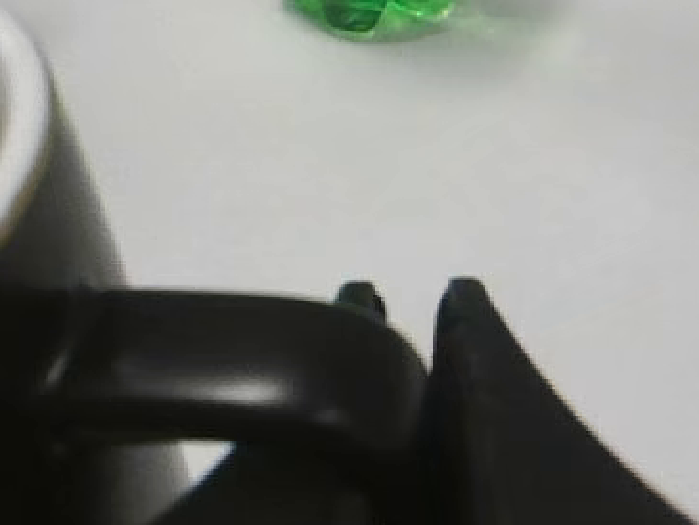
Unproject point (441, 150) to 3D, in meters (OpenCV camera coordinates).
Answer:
(0.023, -0.028, 0.238)

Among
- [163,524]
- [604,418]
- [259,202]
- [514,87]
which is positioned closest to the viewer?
[163,524]

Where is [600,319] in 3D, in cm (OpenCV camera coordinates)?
(5.2, 1.2, 19.5)

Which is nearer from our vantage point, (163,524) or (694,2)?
(163,524)

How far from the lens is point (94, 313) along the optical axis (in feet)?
0.272

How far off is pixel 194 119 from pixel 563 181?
99mm

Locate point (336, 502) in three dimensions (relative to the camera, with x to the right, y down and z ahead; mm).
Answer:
(-1, 18, 75)

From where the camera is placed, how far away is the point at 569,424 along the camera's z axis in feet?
0.282

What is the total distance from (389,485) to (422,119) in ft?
0.580

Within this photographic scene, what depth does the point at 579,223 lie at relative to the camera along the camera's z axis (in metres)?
0.216

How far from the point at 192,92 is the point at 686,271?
0.140m

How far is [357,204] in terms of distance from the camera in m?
0.224

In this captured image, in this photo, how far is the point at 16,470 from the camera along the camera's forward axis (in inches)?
3.05

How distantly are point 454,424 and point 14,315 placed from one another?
0.135ft

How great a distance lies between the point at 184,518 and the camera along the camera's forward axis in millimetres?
75

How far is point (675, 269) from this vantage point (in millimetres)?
205

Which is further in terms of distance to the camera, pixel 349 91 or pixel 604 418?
pixel 349 91

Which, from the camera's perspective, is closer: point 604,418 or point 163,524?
point 163,524

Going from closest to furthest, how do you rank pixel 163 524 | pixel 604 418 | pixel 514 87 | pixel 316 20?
pixel 163 524 < pixel 604 418 < pixel 514 87 < pixel 316 20

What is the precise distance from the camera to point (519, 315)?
19.7cm

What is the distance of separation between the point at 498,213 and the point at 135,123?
101mm

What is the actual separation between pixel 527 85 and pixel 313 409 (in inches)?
7.79

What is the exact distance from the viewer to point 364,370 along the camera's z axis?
0.269 ft
